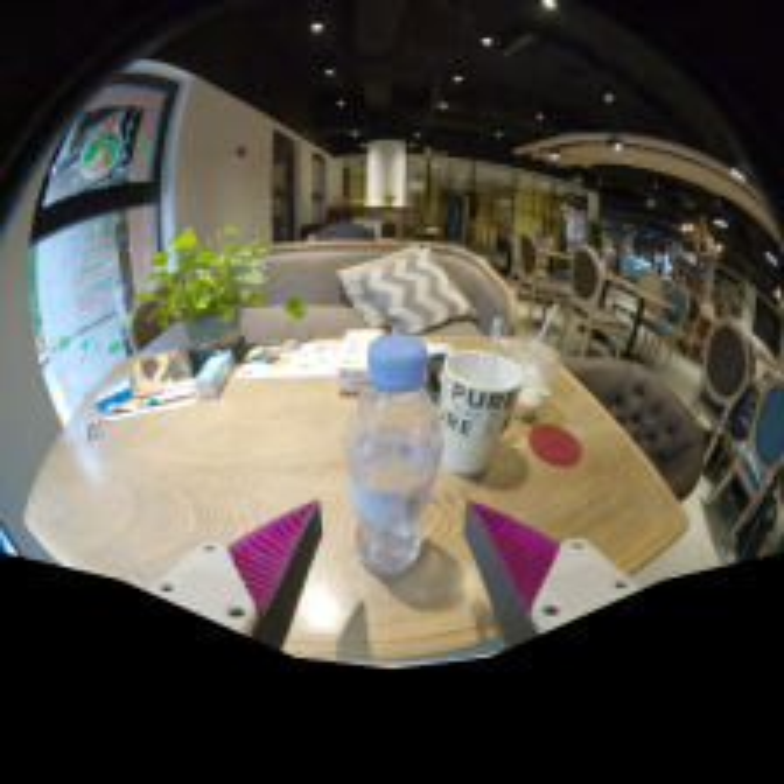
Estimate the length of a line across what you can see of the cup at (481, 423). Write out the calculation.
Physical size ≈ 15.1 cm
Opposite edges: (481, 351), (481, 474)
Size in pixels = 474 − 351 = 123 px
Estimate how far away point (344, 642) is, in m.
0.19
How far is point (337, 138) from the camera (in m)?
4.13
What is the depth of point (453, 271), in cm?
141.9
